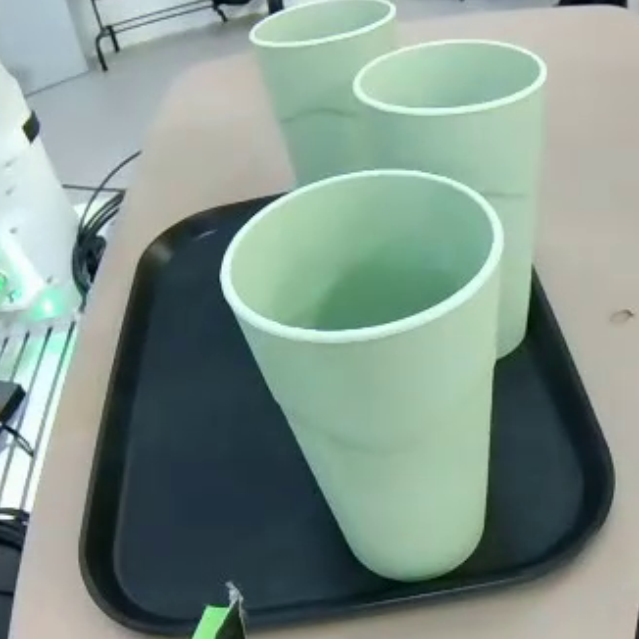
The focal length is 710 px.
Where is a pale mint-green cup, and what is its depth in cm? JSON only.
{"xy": [363, 281], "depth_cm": 26.6}
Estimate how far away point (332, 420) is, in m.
0.21
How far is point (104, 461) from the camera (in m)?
0.36
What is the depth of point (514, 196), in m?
0.31
